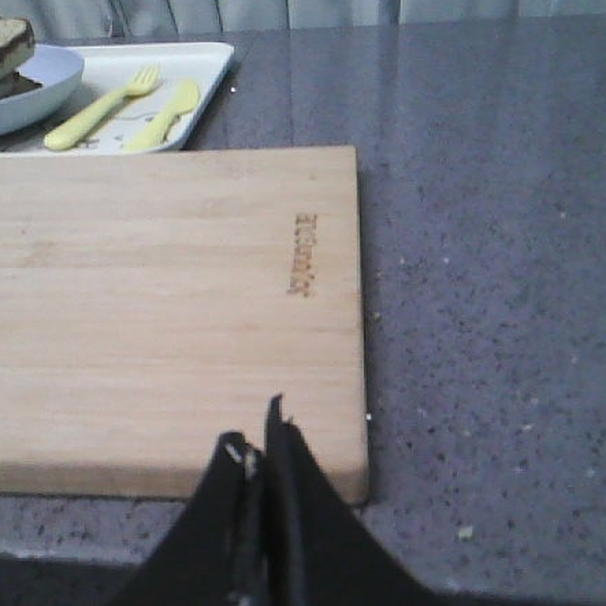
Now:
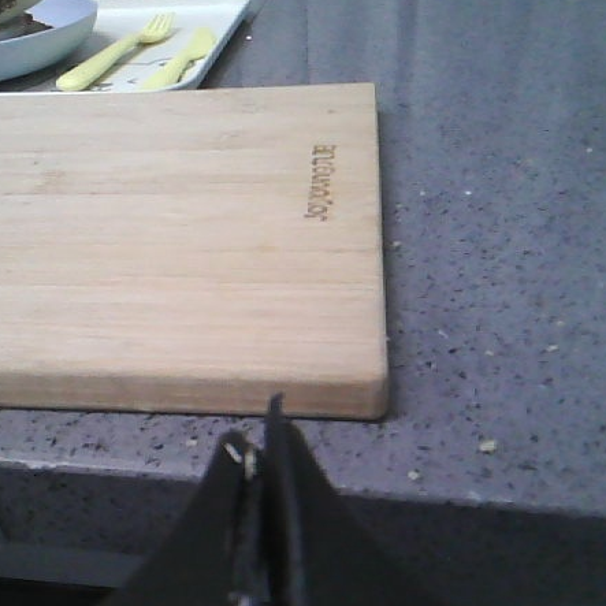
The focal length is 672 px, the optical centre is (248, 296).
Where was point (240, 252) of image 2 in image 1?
[224, 329]
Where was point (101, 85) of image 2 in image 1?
[89, 142]
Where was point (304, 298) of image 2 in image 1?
[286, 380]
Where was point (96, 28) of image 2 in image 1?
[84, 79]
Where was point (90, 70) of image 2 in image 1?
[78, 126]
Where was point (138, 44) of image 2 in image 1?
[125, 97]
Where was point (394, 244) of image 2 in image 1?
[375, 315]
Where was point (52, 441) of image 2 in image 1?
[39, 529]
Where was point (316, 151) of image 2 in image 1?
[298, 220]
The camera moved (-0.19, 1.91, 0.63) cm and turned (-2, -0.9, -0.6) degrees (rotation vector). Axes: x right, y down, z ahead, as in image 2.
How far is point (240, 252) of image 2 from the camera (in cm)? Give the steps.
Match in image 1: (224, 329)
Lens distortion: small
Without the rotation = (224, 329) rotated by (2, 0.9, 0.6) degrees = (234, 305)
Shift in y = 305 - 252 = 53 px
Pixels from centre = 305 - 296 = 9 px
Depth = (focal length * move down - pixels from centre * move ahead) / shift = (672 * 1.91 - 9 * 0.63) / 53 = (1283.52 - 5.67) / 53 = 1277.85 / 53 = 24.1 cm
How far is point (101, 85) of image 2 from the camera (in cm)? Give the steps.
Match in image 1: (89, 142)
Lens distortion: small
Without the rotation = (89, 142) rotated by (2, 0.9, 0.6) degrees = (101, 116)
Shift in y = 116 - 85 = 31 px
Pixels from centre = 116 - 296 = -180 px
Depth = (focal length * move down - pixels from centre * move ahead) / shift = (672 * 1.91 - (-180) * 0.63) / 31 = (1283.52 - (-113.4)) / 31 = 1396.92 / 31 = 45.1 cm
